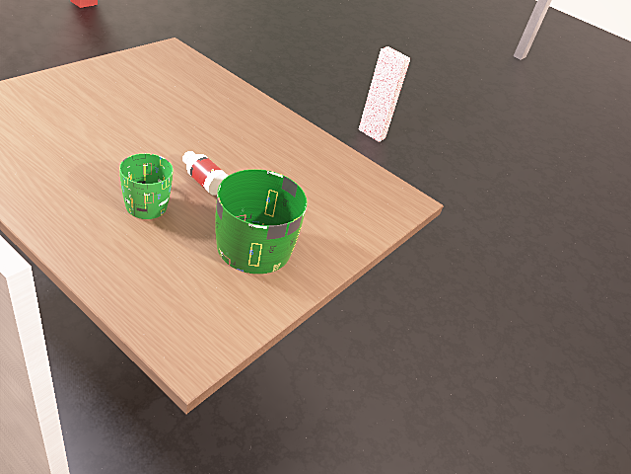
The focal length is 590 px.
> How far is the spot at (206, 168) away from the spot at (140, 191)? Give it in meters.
0.173 m
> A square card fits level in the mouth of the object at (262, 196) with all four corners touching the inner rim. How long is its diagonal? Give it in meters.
0.159 m
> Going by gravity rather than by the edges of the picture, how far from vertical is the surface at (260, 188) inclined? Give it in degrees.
2°
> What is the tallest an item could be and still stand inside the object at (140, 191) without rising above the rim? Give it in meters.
0.091 m
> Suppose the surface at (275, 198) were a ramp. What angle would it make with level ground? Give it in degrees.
87°
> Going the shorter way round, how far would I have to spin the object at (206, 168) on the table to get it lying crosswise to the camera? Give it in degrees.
46°
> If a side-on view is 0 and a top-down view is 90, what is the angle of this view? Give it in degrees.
41°
